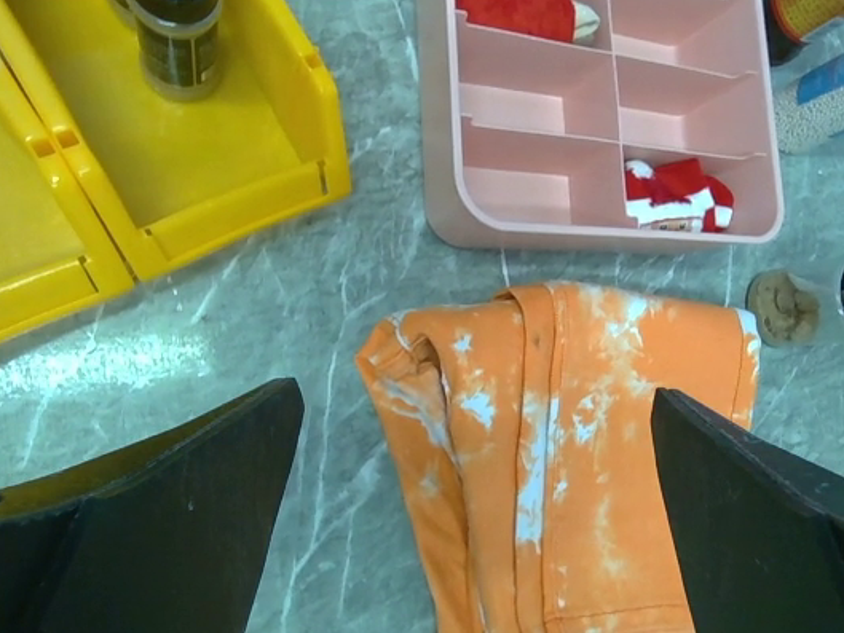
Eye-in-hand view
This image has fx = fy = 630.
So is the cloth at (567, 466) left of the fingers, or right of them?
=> Right
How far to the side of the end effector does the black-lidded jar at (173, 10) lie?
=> 5.5 in left
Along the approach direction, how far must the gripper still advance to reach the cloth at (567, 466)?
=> 3.9 in
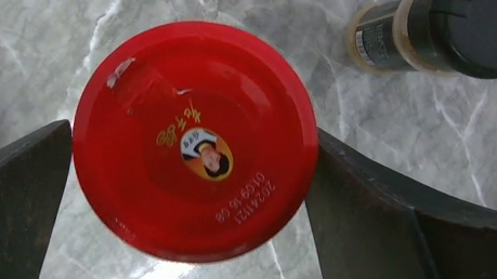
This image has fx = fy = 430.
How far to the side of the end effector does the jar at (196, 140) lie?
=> 0.2 in right
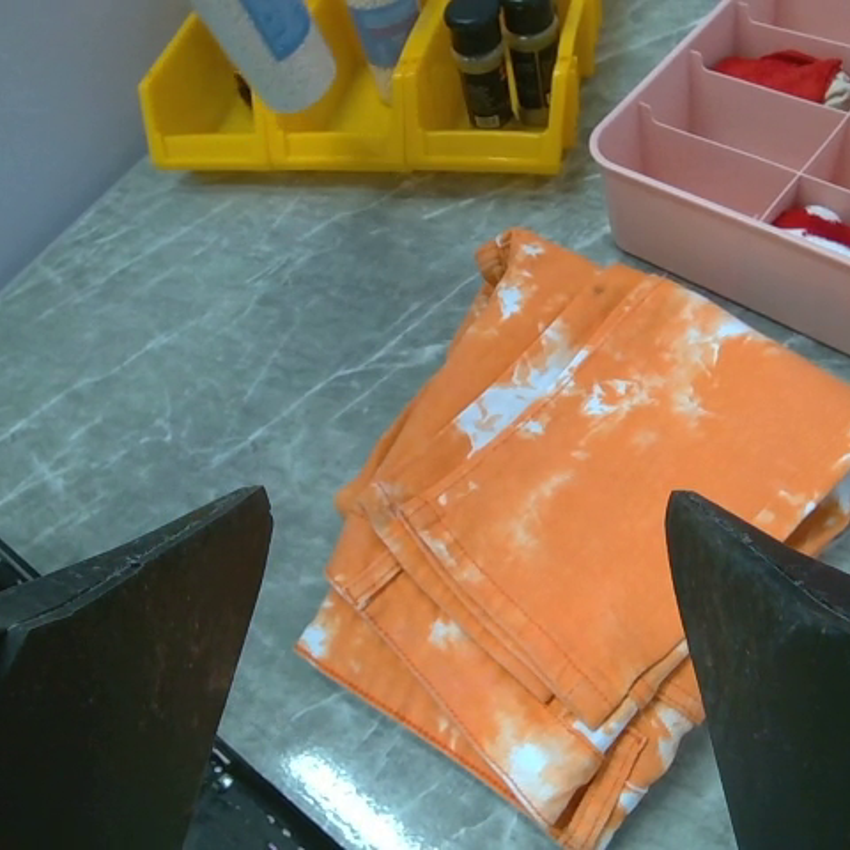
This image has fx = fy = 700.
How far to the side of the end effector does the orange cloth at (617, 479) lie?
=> 2.9 in right
